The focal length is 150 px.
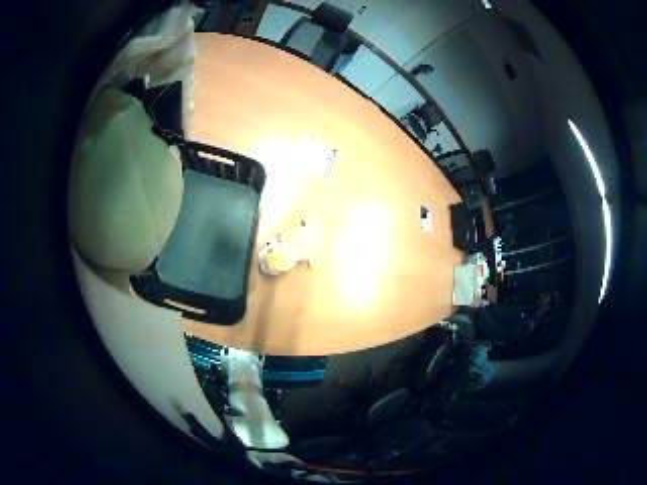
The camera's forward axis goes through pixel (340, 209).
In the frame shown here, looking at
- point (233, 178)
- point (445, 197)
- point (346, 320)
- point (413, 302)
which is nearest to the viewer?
point (233, 178)

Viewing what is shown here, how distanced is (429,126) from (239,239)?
3.094m

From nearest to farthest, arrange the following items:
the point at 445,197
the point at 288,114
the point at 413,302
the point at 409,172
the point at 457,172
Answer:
the point at 288,114
the point at 413,302
the point at 409,172
the point at 445,197
the point at 457,172

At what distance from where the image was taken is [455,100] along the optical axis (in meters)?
1.859

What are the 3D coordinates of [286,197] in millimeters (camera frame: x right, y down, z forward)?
(-180, -31, 477)

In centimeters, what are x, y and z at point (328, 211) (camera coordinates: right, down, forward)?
(-4.6, 1.7, 54.8)

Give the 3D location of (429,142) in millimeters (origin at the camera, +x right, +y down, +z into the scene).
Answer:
(1871, -1350, 2754)

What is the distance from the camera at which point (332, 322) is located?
43.4cm

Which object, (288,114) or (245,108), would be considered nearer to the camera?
(245,108)

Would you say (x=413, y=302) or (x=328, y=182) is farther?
(x=413, y=302)

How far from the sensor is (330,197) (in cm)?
56.9

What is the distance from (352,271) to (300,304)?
0.220 meters

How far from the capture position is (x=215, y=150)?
0.274m

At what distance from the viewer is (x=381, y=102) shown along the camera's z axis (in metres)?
2.388

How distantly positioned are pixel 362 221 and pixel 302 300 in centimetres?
37.5

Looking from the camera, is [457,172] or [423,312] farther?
[457,172]

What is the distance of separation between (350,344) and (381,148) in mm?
979

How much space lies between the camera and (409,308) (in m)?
0.638

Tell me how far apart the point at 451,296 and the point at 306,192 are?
1.334 meters

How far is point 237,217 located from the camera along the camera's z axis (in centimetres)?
37.6

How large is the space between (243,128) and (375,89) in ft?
8.837

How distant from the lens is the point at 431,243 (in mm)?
893

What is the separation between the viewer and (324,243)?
1.657 ft
